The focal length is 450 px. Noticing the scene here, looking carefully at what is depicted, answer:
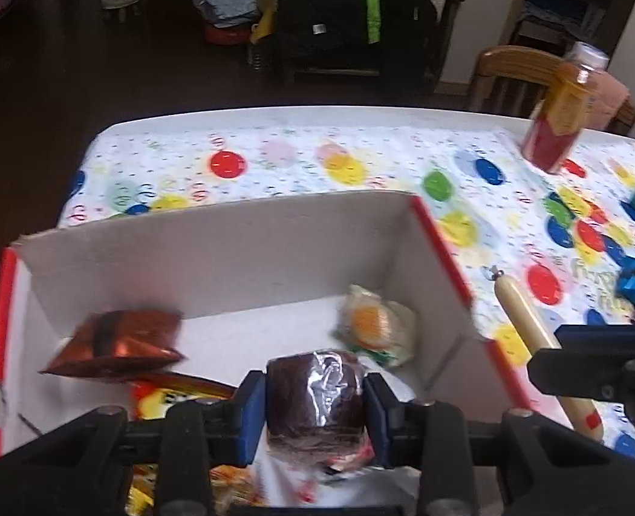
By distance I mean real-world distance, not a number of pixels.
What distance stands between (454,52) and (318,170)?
203.5 cm

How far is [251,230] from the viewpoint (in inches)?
11.72

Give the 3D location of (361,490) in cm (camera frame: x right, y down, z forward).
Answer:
(2.7, 14.2, 24.8)

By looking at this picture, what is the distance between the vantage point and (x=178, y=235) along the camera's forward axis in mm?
282

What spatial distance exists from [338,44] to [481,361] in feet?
5.909

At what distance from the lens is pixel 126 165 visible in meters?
0.458

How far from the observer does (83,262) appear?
0.885 feet

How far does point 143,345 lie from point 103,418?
18.0cm

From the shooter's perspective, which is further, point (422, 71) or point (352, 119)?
point (422, 71)

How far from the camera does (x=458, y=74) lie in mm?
2220

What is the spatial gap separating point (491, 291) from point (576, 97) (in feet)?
0.965

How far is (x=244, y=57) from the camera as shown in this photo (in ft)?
7.363

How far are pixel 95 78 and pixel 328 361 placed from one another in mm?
2391

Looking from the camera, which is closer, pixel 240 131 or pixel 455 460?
pixel 455 460

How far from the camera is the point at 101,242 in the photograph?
265 mm

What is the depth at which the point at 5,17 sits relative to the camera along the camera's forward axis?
2.717 m

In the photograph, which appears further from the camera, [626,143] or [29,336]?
[626,143]

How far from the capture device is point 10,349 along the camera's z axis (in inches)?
8.05

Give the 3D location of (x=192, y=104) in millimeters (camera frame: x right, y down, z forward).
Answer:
(-555, -686, 1881)

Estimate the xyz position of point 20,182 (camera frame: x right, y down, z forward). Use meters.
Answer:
(-1.152, -0.303, 1.461)

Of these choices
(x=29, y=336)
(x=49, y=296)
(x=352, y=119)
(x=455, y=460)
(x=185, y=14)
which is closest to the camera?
(x=455, y=460)

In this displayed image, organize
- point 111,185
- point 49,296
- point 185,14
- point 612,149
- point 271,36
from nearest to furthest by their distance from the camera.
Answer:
1. point 49,296
2. point 111,185
3. point 612,149
4. point 271,36
5. point 185,14

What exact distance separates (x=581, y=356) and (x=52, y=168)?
1830 mm
